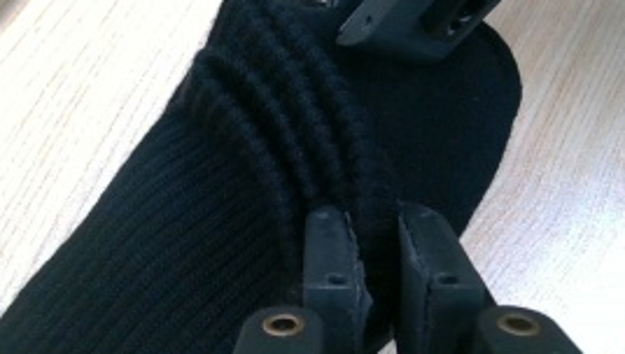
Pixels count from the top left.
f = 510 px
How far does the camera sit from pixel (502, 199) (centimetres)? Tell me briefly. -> Pixel (502, 199) appears at a camera distance of 14.4 centimetres.
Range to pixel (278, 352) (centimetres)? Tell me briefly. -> Pixel (278, 352) appears at a camera distance of 6.4 centimetres.
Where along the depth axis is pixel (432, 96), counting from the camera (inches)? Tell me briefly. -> Pixel (432, 96) sits 4.1 inches from the camera.
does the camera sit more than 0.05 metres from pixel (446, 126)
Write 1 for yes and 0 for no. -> 1
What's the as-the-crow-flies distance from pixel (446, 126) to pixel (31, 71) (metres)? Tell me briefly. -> The 3D distance between pixel (446, 126) and pixel (31, 71) comes to 0.116 metres.
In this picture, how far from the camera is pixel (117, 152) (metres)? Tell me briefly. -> The z-distance from the camera to pixel (117, 152) is 0.141 metres.
